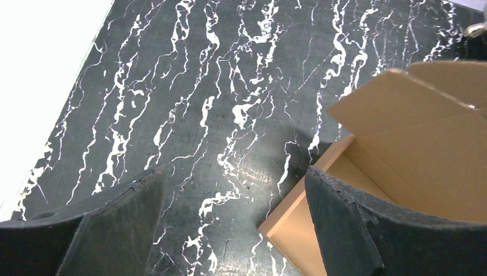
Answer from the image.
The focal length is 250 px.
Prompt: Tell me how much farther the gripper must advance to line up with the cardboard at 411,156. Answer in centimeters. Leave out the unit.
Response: 6.9

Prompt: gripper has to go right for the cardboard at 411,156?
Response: Yes

